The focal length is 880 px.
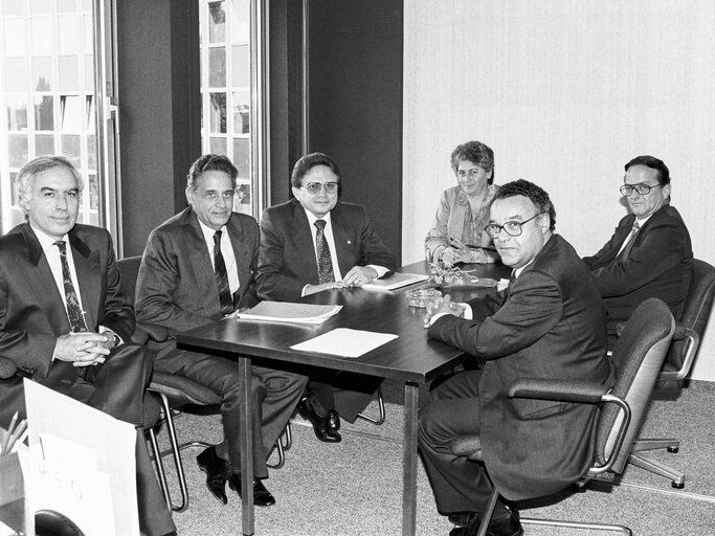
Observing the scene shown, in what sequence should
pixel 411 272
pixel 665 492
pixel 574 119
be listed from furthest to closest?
pixel 574 119 > pixel 411 272 > pixel 665 492

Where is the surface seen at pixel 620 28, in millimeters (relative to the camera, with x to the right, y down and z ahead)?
(1773, -1614, 5939)

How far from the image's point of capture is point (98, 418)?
1331 millimetres

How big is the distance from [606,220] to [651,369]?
3226 mm

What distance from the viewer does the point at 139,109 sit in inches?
208

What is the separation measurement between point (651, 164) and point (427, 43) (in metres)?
2.26

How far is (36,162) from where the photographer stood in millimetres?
3542

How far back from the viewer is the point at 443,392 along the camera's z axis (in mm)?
4090

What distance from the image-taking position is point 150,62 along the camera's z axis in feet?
17.1

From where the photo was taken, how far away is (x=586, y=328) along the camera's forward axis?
325 centimetres

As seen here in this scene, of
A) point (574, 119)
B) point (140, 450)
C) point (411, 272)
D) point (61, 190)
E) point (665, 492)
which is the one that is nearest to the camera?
point (140, 450)

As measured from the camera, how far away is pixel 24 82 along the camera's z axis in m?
4.59

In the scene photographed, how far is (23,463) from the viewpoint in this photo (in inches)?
58.5

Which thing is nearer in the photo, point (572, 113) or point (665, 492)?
point (665, 492)

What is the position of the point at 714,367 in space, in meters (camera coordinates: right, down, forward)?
(2.43, 0.68, 5.99)

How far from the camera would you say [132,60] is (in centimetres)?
521

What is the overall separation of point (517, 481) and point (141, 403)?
1.46m

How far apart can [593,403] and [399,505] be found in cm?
128

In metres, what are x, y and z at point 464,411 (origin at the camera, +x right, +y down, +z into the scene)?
(0.42, 0.56, 3.43)

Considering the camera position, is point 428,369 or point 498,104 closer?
point 428,369

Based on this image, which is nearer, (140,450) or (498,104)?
(140,450)

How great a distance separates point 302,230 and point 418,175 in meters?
2.15

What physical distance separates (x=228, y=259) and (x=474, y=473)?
172 centimetres
